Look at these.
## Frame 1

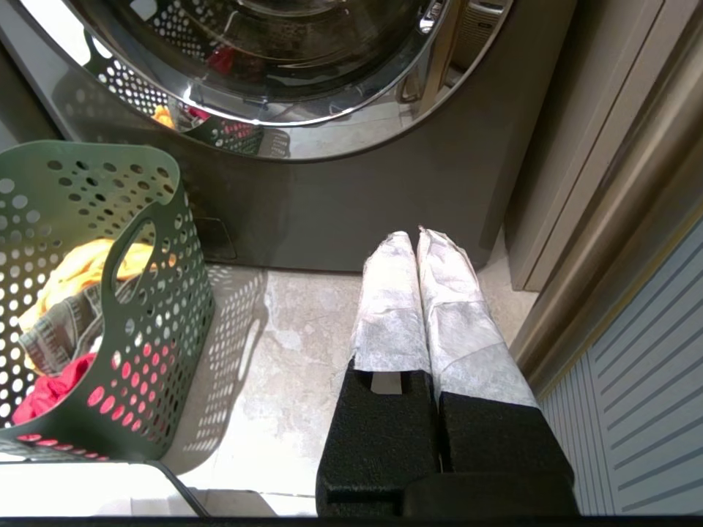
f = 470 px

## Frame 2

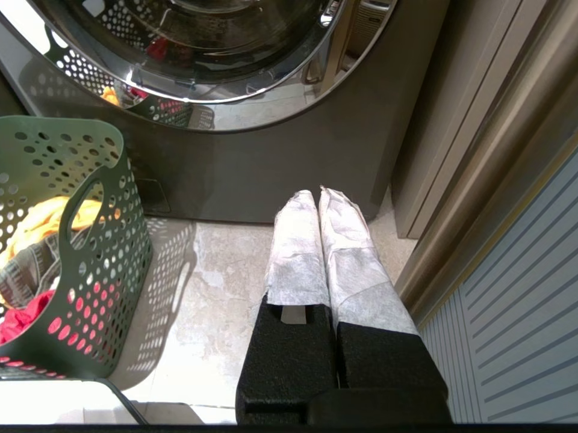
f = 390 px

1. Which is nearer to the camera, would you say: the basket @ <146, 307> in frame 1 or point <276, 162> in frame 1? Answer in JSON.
{"answer": "basket @ <146, 307> in frame 1"}
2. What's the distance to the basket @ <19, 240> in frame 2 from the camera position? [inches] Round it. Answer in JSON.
{"answer_in": 27}
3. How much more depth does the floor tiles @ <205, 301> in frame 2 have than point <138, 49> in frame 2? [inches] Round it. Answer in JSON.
{"answer_in": 10}
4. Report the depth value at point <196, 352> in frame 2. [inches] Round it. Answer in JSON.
{"answer_in": 28}
